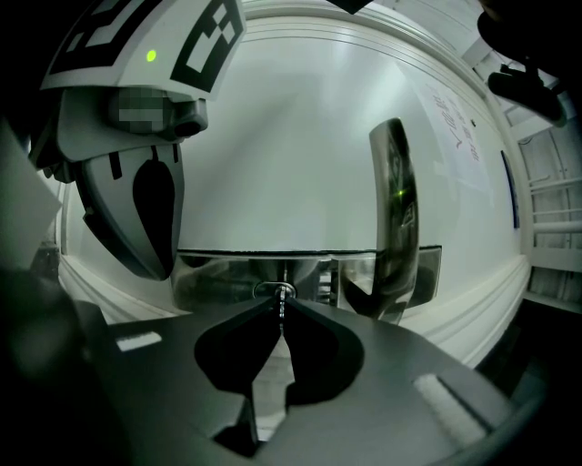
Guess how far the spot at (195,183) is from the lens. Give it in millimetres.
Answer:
It's roughly 133 millimetres from the lens.
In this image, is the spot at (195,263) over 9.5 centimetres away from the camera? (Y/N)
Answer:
Y
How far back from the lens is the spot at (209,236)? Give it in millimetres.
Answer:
Approximately 132 millimetres.
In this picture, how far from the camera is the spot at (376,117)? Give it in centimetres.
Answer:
I'd estimate 12.8 centimetres.
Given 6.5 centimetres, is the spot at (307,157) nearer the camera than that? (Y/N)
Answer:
N
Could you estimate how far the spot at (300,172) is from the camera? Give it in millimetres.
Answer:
131 millimetres, roughly.
